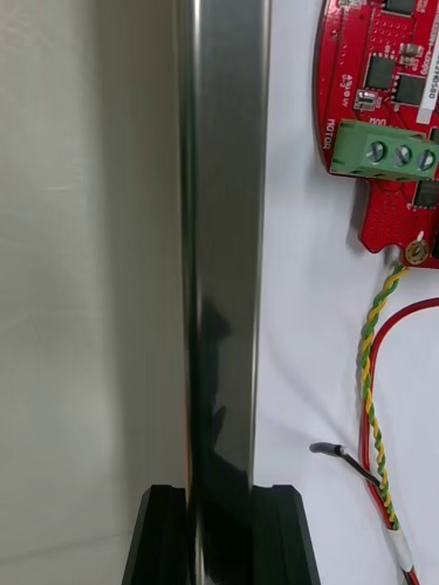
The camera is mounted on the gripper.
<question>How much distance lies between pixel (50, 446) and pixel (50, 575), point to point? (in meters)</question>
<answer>About 0.057 m, straight-line.</answer>
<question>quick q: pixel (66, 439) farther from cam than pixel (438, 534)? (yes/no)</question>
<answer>No</answer>
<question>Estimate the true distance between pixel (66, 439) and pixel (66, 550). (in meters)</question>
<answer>~0.048 m</answer>
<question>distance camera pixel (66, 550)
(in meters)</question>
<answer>Estimated at 0.166 m.</answer>
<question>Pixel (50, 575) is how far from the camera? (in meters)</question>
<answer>Its depth is about 0.169 m.</answer>
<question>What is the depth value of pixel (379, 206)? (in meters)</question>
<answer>Around 0.147 m.</answer>
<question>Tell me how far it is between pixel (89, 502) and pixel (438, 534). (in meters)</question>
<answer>Somewhere around 0.177 m.</answer>
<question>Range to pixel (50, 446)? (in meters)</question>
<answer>Maybe 0.149 m.</answer>
